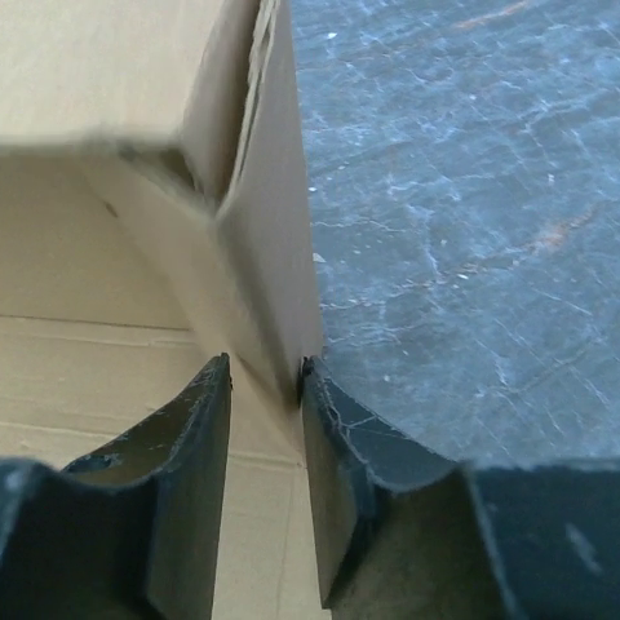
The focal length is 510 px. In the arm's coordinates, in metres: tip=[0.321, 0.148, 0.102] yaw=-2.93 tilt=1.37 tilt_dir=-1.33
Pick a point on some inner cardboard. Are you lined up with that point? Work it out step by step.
Inner cardboard: at (22, 335)
Going straight down, the gripper lands at: (264, 368)
Offset right in the picture: about -0.141 m
Offset up in the picture: about 0.057 m
Picture right, in the arm's axes = (cos(yaw), sin(yaw)) = (cos(-2.93), sin(-2.93)) = (-0.978, -0.210)
Picture up, in the arm's axes = (-sin(yaw), cos(yaw)) = (0.210, -0.978)
Move = offset right * picture right + offset up * picture up = -0.141 * (-0.978, -0.210) + 0.057 * (0.210, -0.978) = (0.150, -0.026) m
Target = tip + move = (0.321, 0.148) + (0.150, -0.026) = (0.471, 0.122) m
Distance to move = sqrt(0.150^2 + (-0.026)^2) = 0.152 m
Lined up (within 0.02 m)? 0.152 >= 0.02, so no
